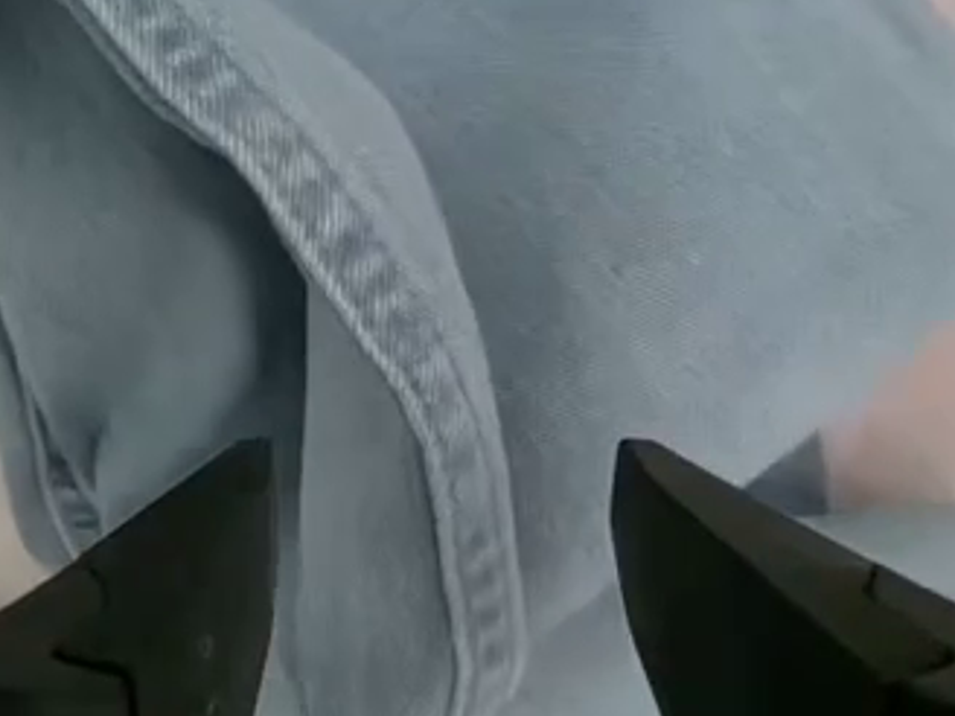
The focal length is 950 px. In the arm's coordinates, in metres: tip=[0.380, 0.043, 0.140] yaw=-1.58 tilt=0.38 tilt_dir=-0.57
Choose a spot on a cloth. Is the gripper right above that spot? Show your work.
Cloth: at (228, 106)
Spot straight below the gripper: (288, 376)
Gap right in the picture ≈ -0.022 m
Gap up in the picture ≈ 0.048 m
Picture right, in the arm's axes = (cos(yaw), sin(yaw)) = (cos(-1.58), sin(-1.58)) = (-0.009, -1.000)
Picture up, in the arm's axes = (-sin(yaw), cos(yaw)) = (1.000, -0.009)
Move = gap right · picture right + gap up · picture up = -0.022 · (-0.009, -1.000) + 0.048 · (1.000, -0.009) = (0.048, 0.022) m
Target = tip + move = (0.380, 0.043) + (0.048, 0.022) = (0.428, 0.065) m
Length of the move = √(0.048² + 0.022²) = 0.053 m
Lined up (within 0.02 m)? 0.053 ≥ 0.02, so no
